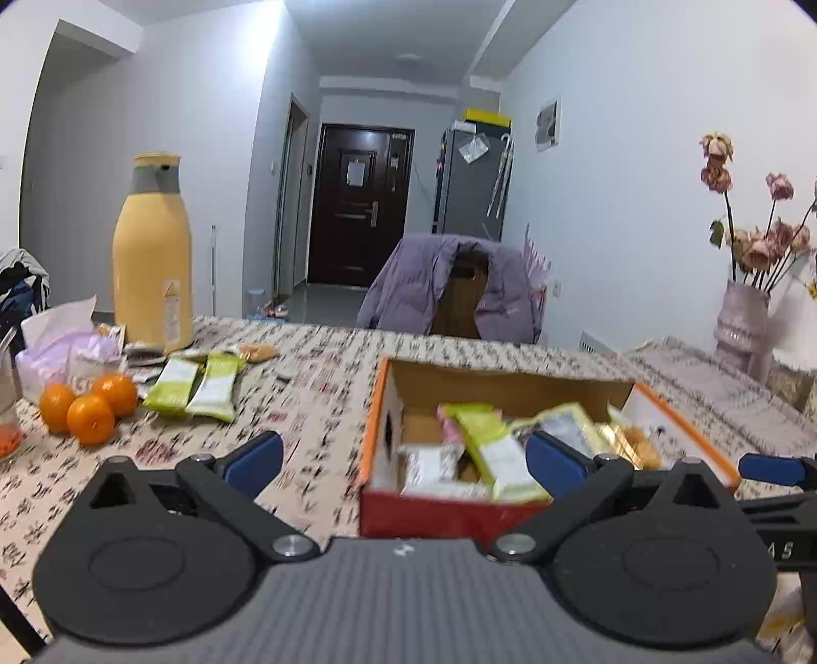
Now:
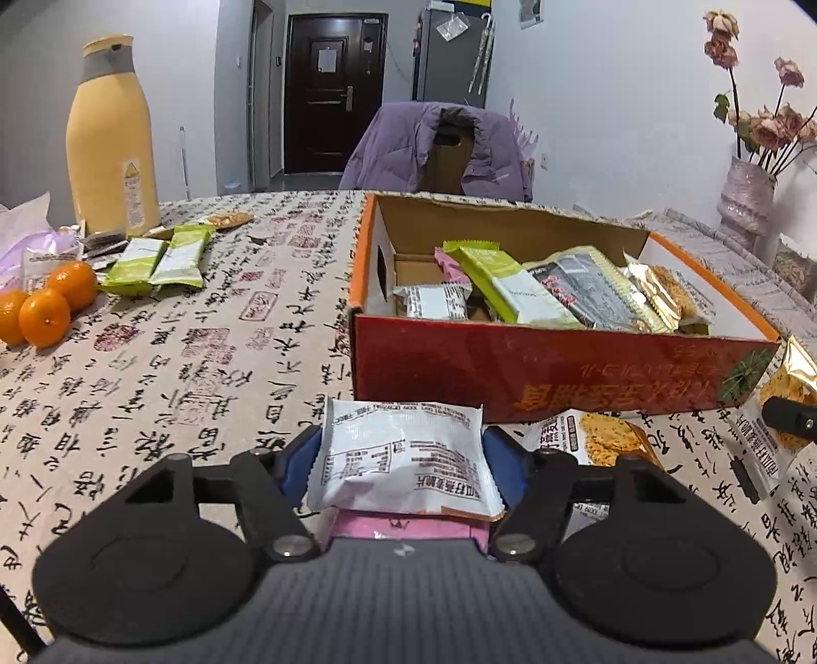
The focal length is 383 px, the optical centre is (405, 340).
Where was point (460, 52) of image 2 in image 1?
[480, 175]
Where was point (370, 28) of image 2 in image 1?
[398, 144]
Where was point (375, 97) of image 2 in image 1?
[399, 215]
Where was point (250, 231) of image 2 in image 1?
[276, 367]
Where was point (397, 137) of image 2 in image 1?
[415, 270]
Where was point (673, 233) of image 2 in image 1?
[670, 363]
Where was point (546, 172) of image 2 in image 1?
[557, 300]
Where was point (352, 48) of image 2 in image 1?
[379, 163]
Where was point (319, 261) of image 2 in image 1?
[336, 409]
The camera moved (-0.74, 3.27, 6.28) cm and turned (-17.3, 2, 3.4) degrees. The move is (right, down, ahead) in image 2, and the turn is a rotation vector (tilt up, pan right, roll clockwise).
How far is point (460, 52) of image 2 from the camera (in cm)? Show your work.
Match in image 1: (480, 175)
Lens distortion: too large to triangulate
Depth: about 231.1 cm
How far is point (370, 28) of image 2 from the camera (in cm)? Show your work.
Match in image 1: (398, 144)
Lens distortion: too large to triangulate
Depth: about 333.2 cm
